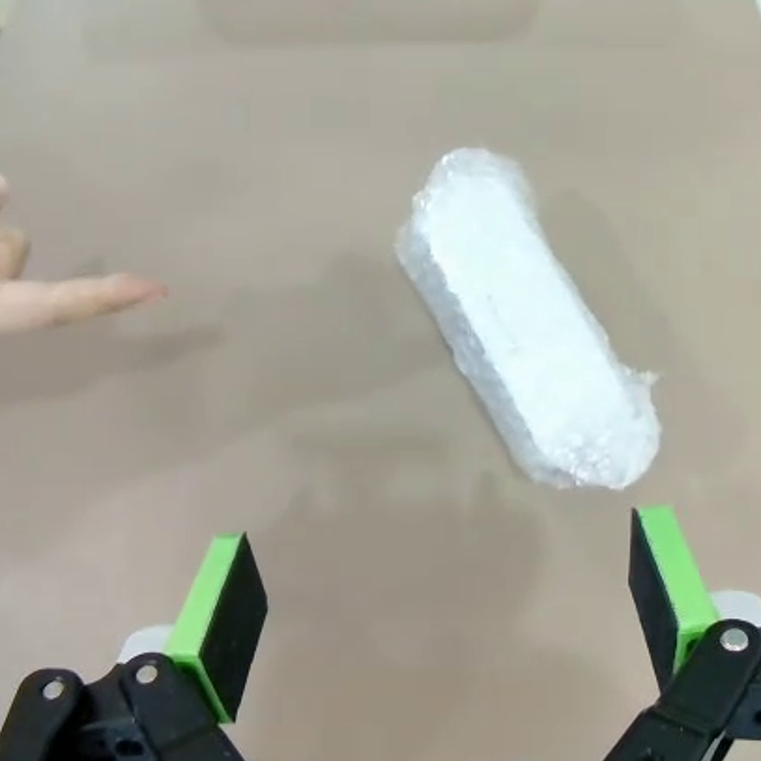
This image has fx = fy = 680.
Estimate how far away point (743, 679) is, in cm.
8.4
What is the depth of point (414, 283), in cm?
38.2
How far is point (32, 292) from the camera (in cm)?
22.9
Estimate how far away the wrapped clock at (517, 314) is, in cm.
31.6
